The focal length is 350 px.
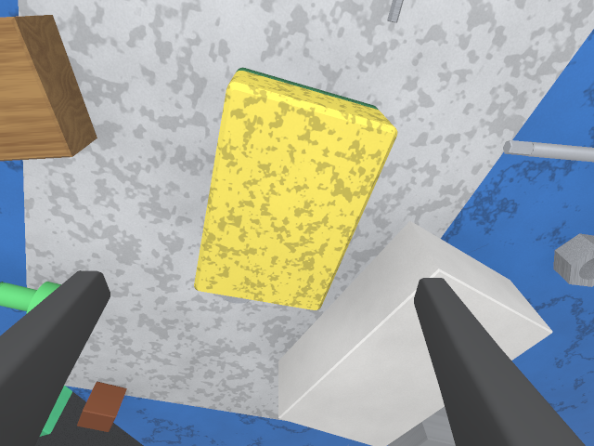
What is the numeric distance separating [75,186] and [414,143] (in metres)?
0.160

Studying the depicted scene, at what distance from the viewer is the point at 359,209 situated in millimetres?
139

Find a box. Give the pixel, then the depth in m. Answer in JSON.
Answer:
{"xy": [383, 346], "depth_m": 0.174}

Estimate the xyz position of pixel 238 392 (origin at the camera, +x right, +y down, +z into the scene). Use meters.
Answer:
(-0.044, 0.127, 0.258)

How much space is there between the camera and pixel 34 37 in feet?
0.379

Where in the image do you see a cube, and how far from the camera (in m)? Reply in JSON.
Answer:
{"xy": [102, 407], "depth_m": 0.232}

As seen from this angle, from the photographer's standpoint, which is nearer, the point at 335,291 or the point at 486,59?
the point at 486,59

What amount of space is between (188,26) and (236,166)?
56 millimetres

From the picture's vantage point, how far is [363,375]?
0.612ft

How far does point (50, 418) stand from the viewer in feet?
3.917

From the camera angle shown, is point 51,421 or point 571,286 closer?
point 571,286

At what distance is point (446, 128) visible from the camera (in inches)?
6.14

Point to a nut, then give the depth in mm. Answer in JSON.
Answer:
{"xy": [574, 259], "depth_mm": 187}

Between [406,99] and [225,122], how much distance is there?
0.079 meters

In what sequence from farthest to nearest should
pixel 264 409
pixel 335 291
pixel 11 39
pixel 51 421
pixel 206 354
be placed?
pixel 51 421 > pixel 264 409 > pixel 206 354 > pixel 335 291 > pixel 11 39

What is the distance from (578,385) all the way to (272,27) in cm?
34.1

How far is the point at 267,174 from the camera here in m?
0.129

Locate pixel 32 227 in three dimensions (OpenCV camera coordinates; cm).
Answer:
(-13.3, 0.2, 17.4)

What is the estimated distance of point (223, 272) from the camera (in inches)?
6.04

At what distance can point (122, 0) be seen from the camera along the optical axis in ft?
0.409

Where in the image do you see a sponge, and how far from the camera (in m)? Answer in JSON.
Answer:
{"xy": [287, 189], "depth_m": 0.133}

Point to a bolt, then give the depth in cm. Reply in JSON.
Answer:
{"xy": [24, 295], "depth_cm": 18.0}
